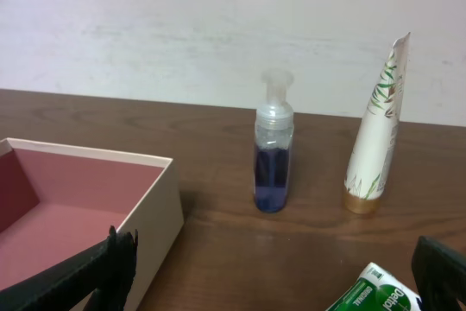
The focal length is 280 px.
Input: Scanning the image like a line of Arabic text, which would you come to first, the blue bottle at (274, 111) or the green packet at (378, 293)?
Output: the green packet
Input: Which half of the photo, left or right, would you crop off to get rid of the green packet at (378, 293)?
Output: right
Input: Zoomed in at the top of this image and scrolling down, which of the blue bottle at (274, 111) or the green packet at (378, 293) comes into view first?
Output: the blue bottle
